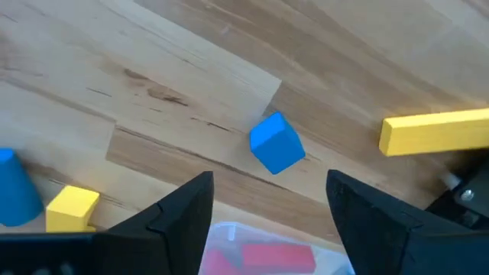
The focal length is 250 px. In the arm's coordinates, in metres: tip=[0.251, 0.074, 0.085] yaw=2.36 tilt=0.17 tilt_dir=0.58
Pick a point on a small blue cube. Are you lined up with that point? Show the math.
Small blue cube: pixel (276, 143)
Where the gripper would land: (267, 99)
Error right in the image ≈ 0.007 m
Error up in the image ≈ -0.020 m
Image right, in the arm's axes = (cos(yaw), sin(yaw)) = (cos(2.36), sin(2.36)) = (-0.710, 0.704)
Image up, in the arm's axes = (-sin(yaw), cos(yaw)) = (-0.704, -0.710)
Move = error right × image right + error up × image up = 0.007 × (-0.710, 0.704) + (-0.020) × (-0.704, -0.710) = (0.009, 0.019) m
New position = tip + move = (0.251, 0.074) + (0.009, 0.019) = (0.260, 0.093) m
Distance to move = √(0.009² + 0.019²) = 0.021 m
Lined up (within 0.02 m)? 0.021 ≥ 0.02, so no
